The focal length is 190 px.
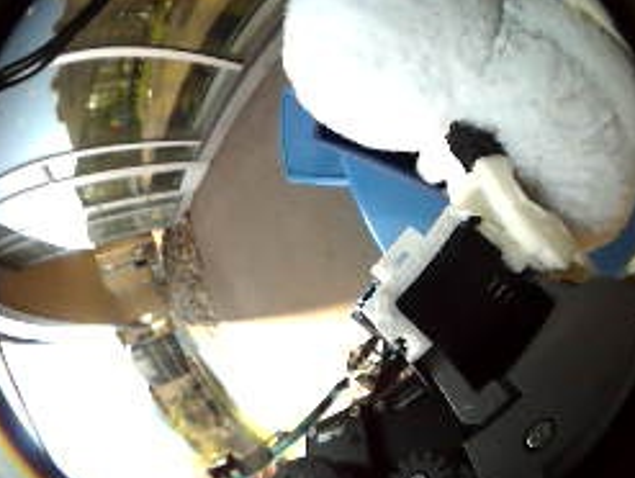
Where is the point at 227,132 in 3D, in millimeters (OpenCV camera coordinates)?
(-1052, -1220, 1938)

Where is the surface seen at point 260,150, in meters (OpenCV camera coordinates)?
(-0.534, -0.825, 1.679)

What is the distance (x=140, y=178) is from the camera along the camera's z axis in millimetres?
2091

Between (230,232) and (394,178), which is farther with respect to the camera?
(230,232)

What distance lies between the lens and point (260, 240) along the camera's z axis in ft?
6.777

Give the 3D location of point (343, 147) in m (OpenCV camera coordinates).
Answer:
(0.039, -0.136, 0.273)

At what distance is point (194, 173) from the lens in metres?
2.452

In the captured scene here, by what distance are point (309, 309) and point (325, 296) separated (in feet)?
0.979

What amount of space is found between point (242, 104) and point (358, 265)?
1.851m

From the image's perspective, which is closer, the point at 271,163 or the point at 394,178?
the point at 394,178

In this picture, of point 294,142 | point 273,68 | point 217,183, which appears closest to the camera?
point 294,142

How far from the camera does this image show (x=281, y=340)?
2411 mm

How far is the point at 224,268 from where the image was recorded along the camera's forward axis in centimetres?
297.7

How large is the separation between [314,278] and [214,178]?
198.5 cm

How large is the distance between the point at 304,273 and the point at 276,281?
0.487 metres

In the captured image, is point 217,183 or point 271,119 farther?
point 217,183

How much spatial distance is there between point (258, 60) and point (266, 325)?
2.993 metres

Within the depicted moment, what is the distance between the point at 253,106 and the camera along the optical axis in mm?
1582

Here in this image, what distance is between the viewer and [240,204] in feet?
7.075

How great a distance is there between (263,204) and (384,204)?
5.483 feet

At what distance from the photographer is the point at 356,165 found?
14.64 inches

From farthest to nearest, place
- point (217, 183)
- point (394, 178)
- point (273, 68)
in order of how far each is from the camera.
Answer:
point (217, 183) > point (273, 68) > point (394, 178)

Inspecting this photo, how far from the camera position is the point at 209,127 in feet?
5.799
